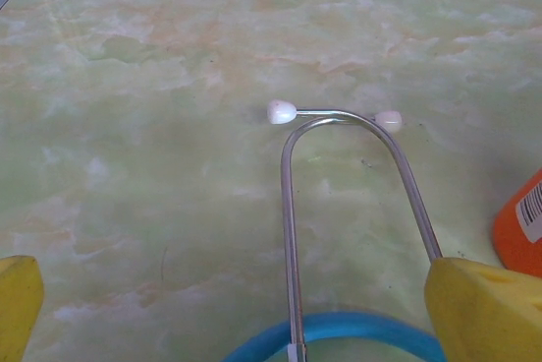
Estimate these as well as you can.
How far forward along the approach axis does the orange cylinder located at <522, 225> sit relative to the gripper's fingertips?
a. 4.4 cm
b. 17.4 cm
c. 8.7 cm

a

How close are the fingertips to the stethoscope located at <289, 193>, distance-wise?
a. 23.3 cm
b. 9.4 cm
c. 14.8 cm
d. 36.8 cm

b

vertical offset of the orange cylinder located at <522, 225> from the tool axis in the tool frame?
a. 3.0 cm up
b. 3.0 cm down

b

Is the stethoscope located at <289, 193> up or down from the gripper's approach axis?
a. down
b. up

a

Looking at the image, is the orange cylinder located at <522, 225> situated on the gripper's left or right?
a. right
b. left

a

